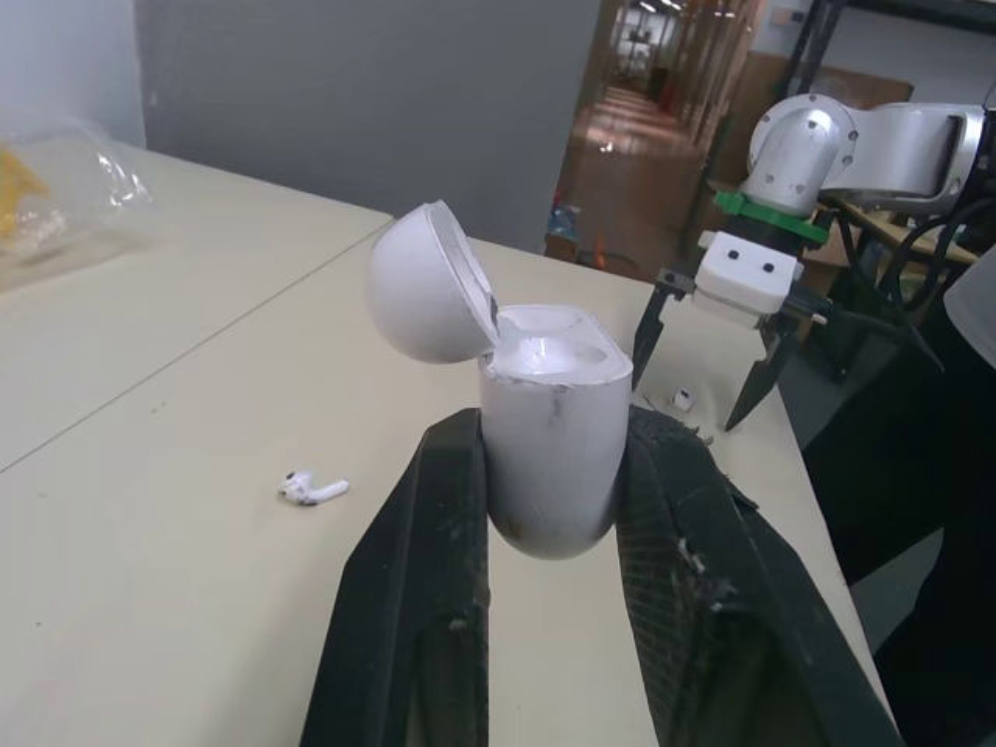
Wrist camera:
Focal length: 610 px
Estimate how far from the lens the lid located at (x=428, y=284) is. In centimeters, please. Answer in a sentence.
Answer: From the viewpoint of this photo, the lid located at (x=428, y=284) is 7.5 centimeters away.
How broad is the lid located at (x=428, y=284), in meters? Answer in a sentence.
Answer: The breadth of the lid located at (x=428, y=284) is about 0.016 meters.
